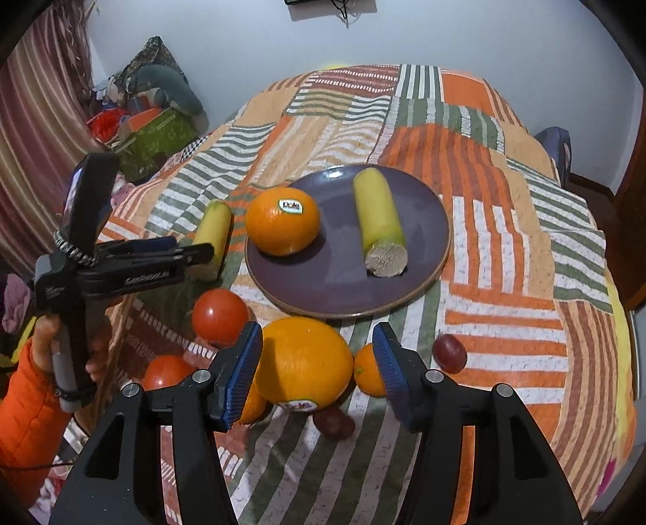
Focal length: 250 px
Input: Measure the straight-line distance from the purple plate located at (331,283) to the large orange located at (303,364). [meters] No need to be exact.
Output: 0.09 m
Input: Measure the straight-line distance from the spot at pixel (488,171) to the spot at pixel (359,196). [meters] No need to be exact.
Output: 0.19 m
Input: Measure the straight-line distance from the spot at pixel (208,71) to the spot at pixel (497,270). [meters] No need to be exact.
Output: 1.66 m
